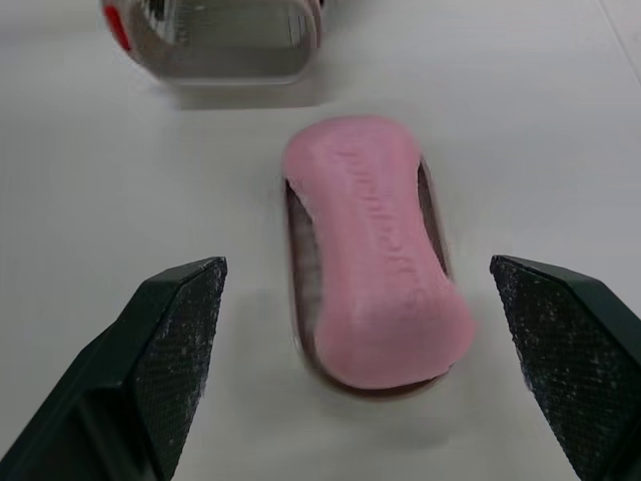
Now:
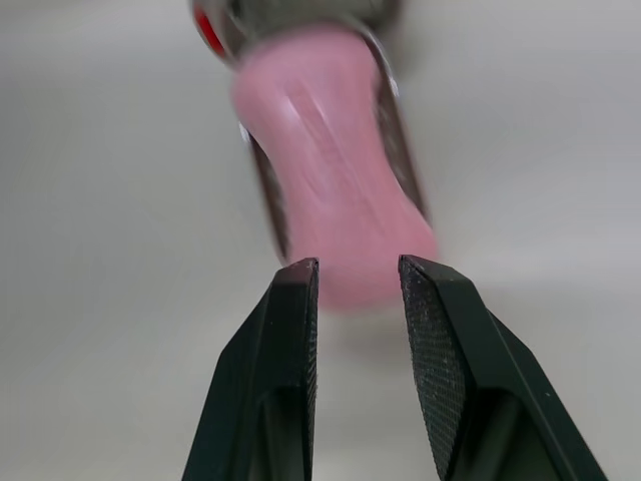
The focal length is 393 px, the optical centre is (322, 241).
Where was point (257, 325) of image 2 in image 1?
on the gripper
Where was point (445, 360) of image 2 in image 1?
on the gripper
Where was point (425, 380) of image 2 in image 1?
on the gripper
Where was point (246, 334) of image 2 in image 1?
on the gripper
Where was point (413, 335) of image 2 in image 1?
on the gripper
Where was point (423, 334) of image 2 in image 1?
on the gripper
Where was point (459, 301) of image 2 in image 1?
on the gripper
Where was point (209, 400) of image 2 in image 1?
on the gripper
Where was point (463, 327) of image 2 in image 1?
on the gripper
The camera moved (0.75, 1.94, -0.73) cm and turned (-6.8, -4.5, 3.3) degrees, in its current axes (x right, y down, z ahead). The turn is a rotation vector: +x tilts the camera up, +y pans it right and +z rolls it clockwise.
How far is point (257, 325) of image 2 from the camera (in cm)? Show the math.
Match in image 1: it moves with the camera, so can't triangulate
Depth by eye ≈ 6.9 cm
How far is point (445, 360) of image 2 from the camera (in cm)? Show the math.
Match in image 1: it moves with the camera, so can't triangulate
Depth by eye ≈ 6.6 cm
